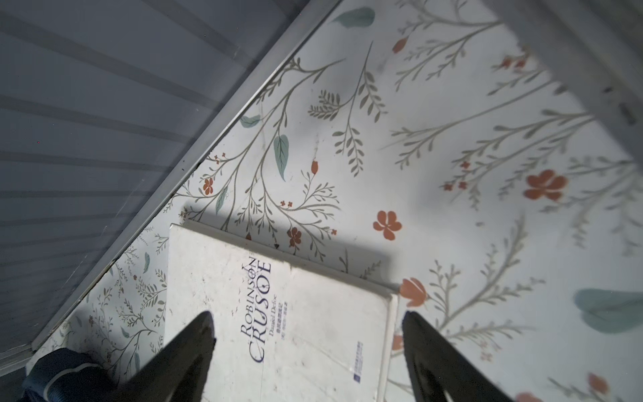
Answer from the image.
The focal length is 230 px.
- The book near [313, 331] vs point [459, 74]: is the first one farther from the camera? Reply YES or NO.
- YES
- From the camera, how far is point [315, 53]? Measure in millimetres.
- 164 mm
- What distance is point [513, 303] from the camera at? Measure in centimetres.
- 11.2 cm
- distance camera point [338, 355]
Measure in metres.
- 0.142 m
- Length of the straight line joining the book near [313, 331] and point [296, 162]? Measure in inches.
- 4.4 in
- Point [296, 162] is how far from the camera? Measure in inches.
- 6.8 in
